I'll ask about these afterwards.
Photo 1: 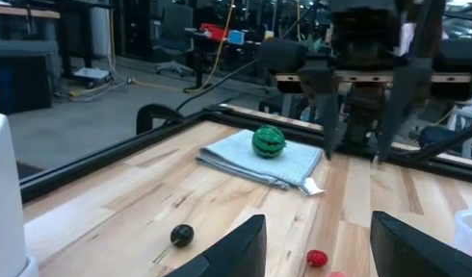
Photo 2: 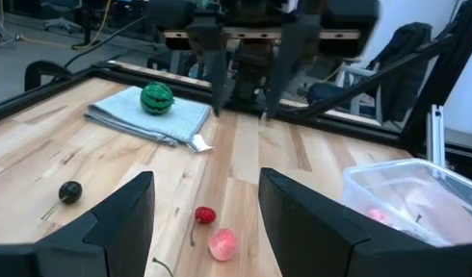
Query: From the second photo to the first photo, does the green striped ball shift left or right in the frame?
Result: right
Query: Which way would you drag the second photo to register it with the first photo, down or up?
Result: down
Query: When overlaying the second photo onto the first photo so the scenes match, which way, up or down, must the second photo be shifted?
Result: down
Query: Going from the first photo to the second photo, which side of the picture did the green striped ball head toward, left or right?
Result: left
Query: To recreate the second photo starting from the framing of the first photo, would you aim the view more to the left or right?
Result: right
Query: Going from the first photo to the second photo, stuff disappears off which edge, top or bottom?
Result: top
